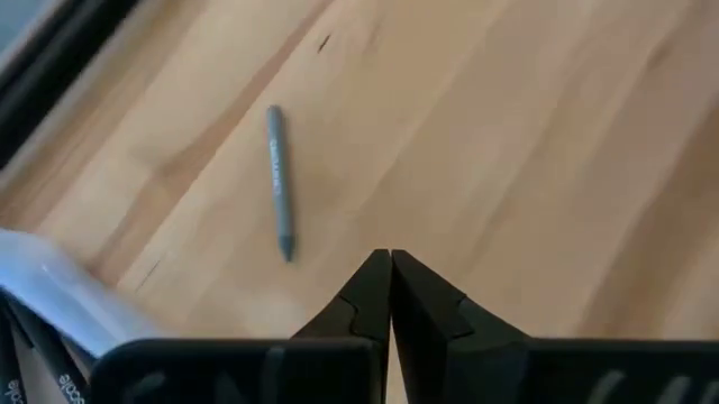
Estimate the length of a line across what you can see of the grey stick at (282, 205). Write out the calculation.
Physical span ≈ 9.3 cm
Endpoints: (274, 105), (288, 262)
Span in pixels = √((288 − 274)² + (262 − 105)²) = 158 px
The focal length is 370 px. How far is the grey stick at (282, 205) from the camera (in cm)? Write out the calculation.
Distance from the camera = focal length × physical span ÷ span in pixels = 370 × 9.3 ÷ 158 = 21.8 cm
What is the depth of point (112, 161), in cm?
21.3
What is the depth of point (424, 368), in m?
0.072
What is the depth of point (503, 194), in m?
0.214
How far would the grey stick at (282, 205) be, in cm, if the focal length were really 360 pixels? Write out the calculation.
Distance from the camera = focal length × physical span ÷ span in pixels = 360 × 9.3 ÷ 158 = 21.2 cm
